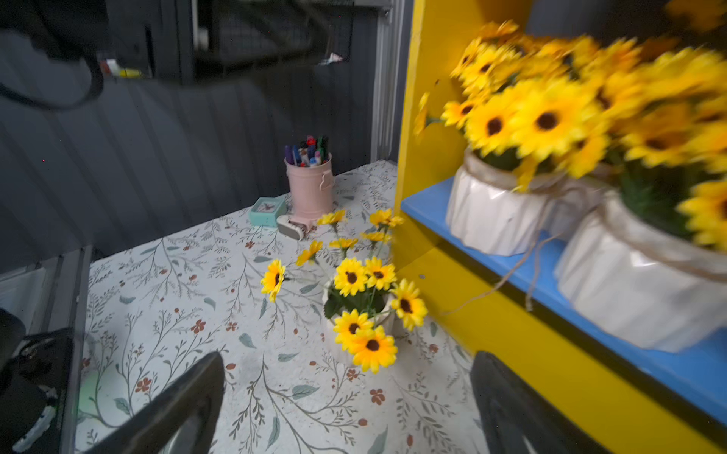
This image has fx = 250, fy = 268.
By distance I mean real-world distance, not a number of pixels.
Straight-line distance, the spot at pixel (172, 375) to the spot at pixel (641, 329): 46.2 cm.
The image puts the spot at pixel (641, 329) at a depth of 18.6 cm.
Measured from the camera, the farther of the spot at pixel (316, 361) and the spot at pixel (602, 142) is the spot at pixel (316, 361).
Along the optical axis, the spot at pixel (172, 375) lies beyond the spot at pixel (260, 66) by 17.3 cm.
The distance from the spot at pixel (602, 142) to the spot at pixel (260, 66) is 20.5 cm.
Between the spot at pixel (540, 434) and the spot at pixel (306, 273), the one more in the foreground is the spot at pixel (540, 434).
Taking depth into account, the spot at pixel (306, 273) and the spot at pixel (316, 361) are 14.8 cm apart.
